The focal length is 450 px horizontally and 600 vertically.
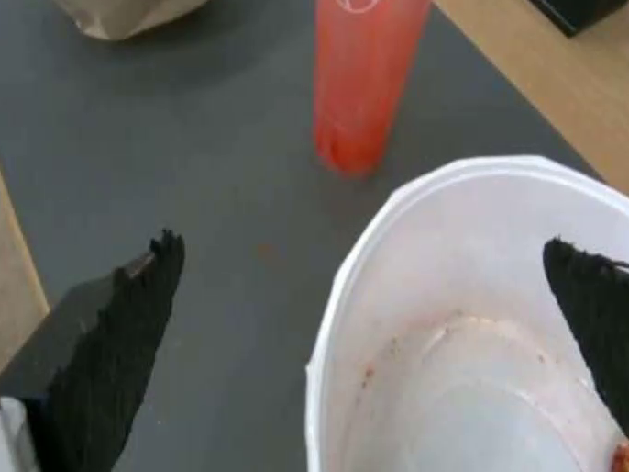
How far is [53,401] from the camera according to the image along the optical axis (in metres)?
0.08

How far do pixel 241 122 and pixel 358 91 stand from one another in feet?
0.40

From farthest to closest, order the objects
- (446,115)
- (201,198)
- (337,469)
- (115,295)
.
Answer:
(446,115), (201,198), (337,469), (115,295)

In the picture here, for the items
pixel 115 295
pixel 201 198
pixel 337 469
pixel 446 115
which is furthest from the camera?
pixel 446 115

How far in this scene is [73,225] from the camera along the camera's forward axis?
1.023ft

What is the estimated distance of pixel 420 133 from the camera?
1.266 feet

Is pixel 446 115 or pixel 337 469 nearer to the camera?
pixel 337 469

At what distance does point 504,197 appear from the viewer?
240mm

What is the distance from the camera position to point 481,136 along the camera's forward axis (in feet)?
1.29

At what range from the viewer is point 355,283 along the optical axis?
0.20 m

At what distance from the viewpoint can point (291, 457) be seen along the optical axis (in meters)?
0.26

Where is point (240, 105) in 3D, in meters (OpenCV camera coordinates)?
(-0.062, -0.082, 0.377)

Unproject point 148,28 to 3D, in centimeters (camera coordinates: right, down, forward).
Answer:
(-13.8, -12.8, 37.7)

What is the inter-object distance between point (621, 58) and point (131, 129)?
500mm

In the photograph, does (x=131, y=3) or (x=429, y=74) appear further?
(x=429, y=74)

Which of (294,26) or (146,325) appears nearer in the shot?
(146,325)

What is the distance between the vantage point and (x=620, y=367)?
0.10 meters

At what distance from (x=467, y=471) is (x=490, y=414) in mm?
32

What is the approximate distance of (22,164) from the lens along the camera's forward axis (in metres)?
0.33

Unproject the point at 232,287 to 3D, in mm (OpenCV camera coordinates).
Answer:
(-55, 26, 303)

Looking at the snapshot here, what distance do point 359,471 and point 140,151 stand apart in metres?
0.24

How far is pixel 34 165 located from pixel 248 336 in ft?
0.61

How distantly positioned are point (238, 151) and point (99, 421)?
0.28 m
